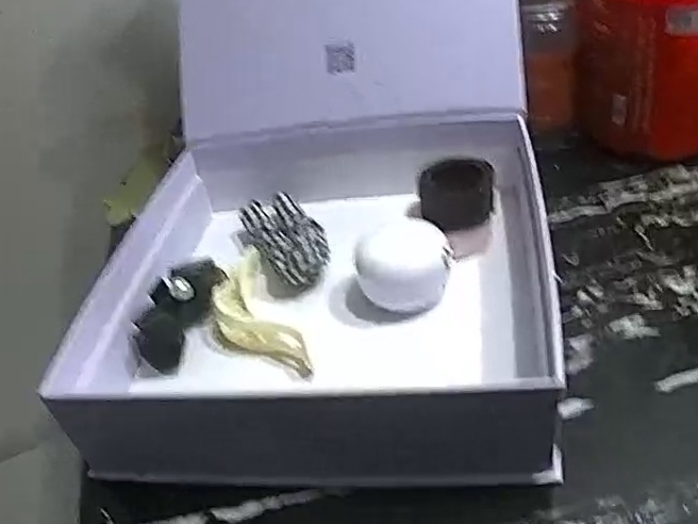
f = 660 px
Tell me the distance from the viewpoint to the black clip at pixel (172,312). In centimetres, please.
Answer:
I'd say 32 cm.
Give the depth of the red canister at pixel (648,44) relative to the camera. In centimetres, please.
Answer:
It's roughly 37 cm from the lens.
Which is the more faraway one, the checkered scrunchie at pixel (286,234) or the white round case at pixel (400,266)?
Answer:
The checkered scrunchie, it's more distant.
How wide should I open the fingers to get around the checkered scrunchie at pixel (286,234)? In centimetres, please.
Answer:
About 4 cm across.
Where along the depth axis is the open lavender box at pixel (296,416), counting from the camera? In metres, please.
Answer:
Estimated at 0.25 m.
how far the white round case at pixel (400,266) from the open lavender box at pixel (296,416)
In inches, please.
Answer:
Straight line: 4 in.
